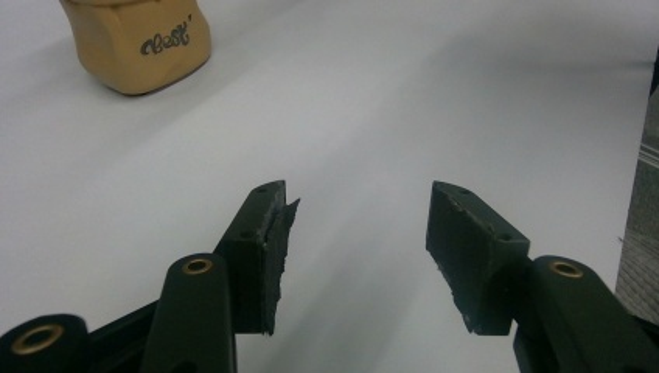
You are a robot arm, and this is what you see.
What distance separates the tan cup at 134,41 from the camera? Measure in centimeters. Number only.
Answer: 19.5
